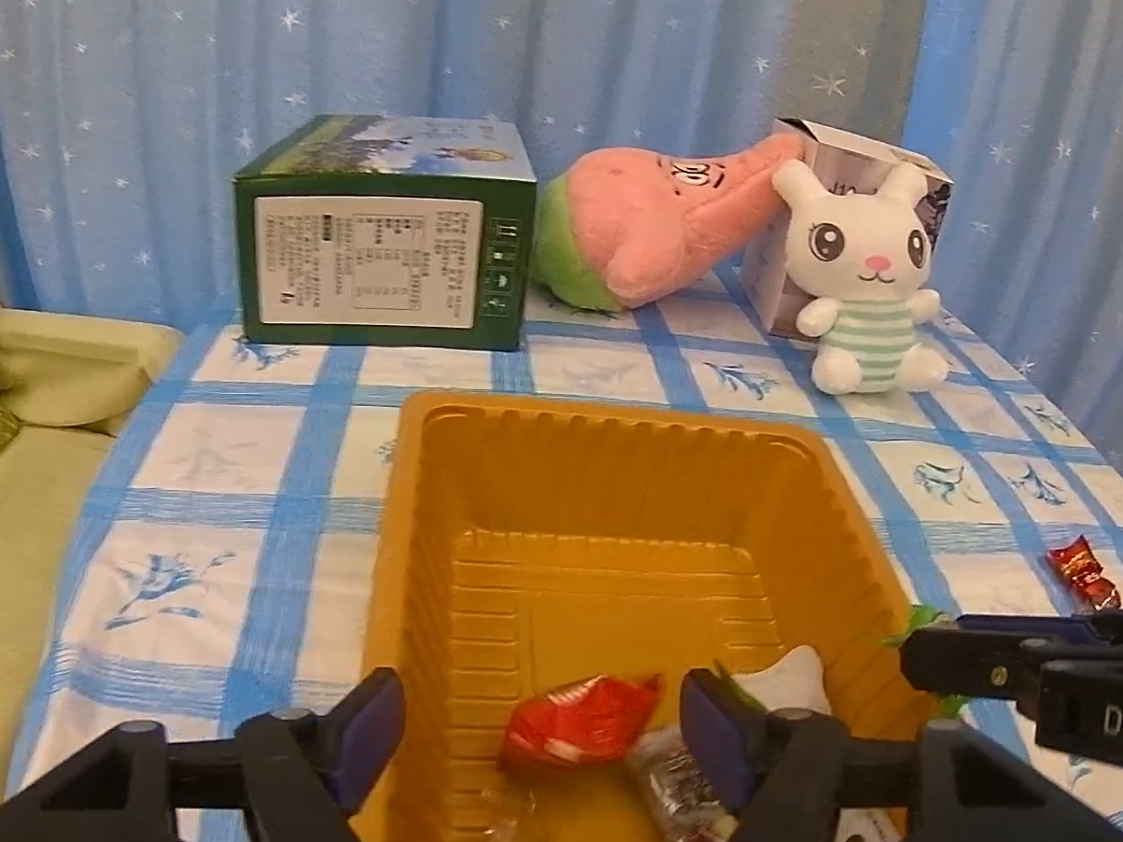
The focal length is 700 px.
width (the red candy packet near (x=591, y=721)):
3 cm
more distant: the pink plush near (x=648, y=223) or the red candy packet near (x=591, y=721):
the pink plush
